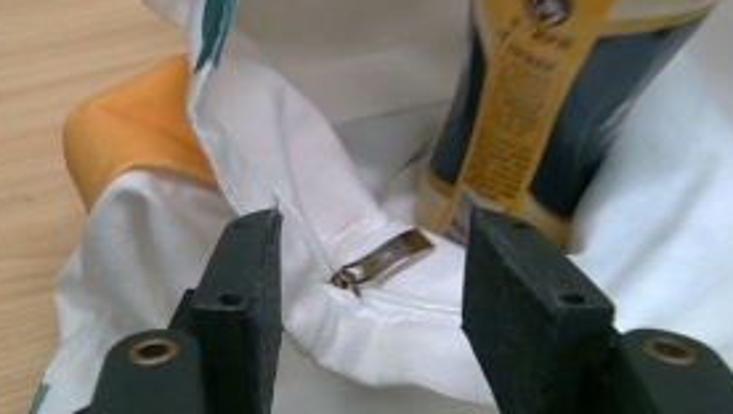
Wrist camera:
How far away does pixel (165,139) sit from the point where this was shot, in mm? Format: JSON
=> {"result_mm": 166}
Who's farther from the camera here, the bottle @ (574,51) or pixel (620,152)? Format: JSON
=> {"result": "pixel (620,152)"}
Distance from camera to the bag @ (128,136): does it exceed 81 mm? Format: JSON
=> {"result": true}
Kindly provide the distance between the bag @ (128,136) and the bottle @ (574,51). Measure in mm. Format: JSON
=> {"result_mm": 123}
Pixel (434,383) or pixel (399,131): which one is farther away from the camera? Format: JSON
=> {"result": "pixel (399,131)"}
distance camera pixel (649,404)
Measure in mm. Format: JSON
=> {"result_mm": 63}
